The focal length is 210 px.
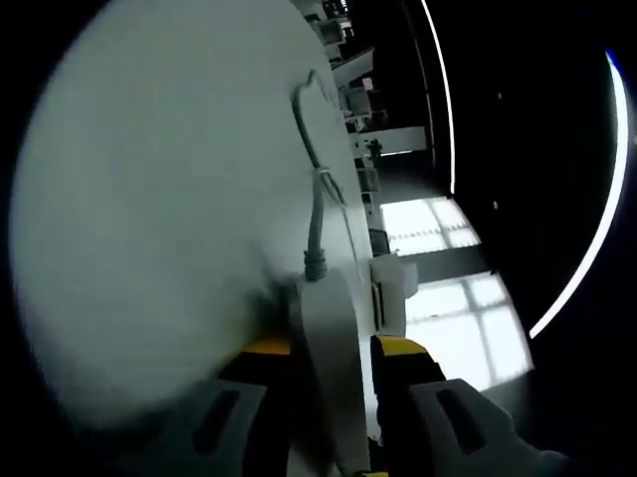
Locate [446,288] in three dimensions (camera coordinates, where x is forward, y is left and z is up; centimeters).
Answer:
(266.3, -165.6, -72.8)

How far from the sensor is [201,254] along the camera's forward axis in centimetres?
6.5

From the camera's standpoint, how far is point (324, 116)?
0.341 m

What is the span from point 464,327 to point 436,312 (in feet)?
1.517

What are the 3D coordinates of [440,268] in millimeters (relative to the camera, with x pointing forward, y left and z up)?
(2916, -1671, -466)

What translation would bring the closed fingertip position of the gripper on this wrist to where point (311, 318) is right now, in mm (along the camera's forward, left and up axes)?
(-31, 8, 13)

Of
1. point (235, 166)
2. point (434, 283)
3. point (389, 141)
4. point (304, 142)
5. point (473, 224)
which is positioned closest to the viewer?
point (235, 166)

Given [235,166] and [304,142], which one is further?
[304,142]

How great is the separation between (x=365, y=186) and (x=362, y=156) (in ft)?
1.584

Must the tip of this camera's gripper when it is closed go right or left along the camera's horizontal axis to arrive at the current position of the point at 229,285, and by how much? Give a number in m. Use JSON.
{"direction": "left", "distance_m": 0.040}

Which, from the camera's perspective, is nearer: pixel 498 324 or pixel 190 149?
pixel 190 149

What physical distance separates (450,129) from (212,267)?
428.4 centimetres

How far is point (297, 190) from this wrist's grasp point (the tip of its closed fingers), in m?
0.108

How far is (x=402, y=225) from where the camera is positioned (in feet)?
13.170

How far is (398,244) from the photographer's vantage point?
3626 millimetres

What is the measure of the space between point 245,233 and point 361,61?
1269mm

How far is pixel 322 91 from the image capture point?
36.3 cm

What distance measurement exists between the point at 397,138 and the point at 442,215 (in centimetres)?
250.7

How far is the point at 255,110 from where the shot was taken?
110mm

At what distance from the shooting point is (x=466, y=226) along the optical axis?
11.347ft

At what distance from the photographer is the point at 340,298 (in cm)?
10.2

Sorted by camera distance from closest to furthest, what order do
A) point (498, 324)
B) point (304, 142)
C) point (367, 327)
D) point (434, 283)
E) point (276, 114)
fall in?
point (276, 114) → point (304, 142) → point (367, 327) → point (498, 324) → point (434, 283)

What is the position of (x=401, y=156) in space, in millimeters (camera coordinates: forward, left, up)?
(5543, -2014, 2406)

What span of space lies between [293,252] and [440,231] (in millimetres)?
4008

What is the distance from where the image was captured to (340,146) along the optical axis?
0.496 metres

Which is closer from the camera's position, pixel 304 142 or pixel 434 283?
pixel 304 142

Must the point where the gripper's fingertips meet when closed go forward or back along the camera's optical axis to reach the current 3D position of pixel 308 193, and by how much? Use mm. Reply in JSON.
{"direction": "forward", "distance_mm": 80}
